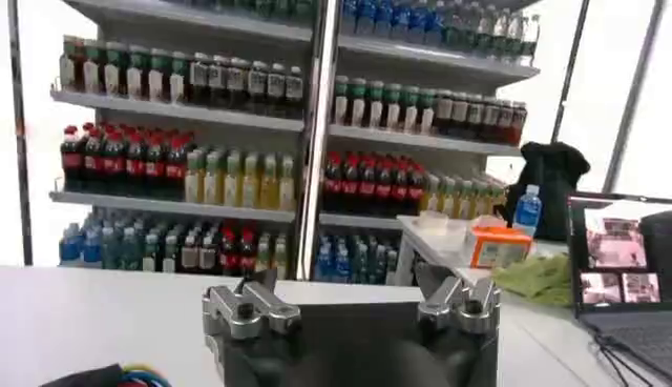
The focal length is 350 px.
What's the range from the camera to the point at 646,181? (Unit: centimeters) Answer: Estimated at 220 centimeters.
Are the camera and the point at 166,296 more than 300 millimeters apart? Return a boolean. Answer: True
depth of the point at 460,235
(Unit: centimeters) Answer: I'd say 114 centimeters.
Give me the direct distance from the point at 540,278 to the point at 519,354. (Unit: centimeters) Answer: They're about 26 centimeters apart.
